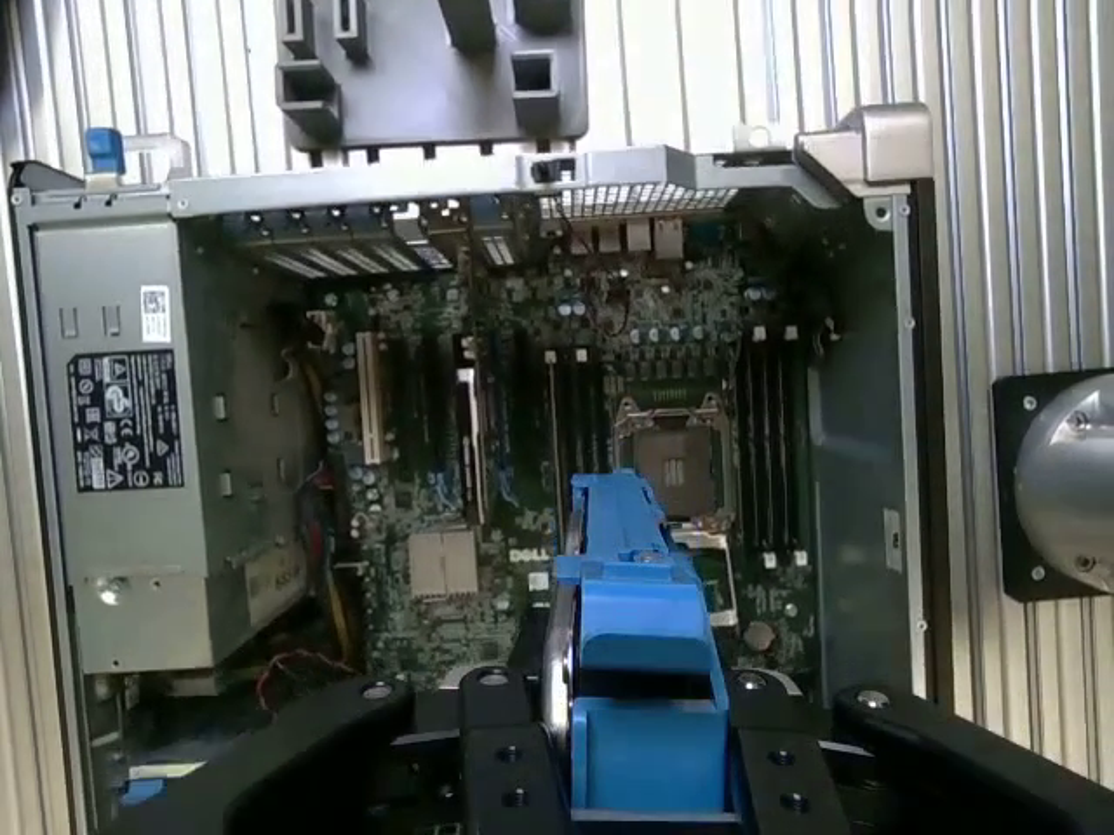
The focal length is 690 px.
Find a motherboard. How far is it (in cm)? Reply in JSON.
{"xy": [481, 383], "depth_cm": 40.0}
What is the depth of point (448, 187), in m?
0.303
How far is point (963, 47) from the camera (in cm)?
46.2
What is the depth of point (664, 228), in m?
0.427
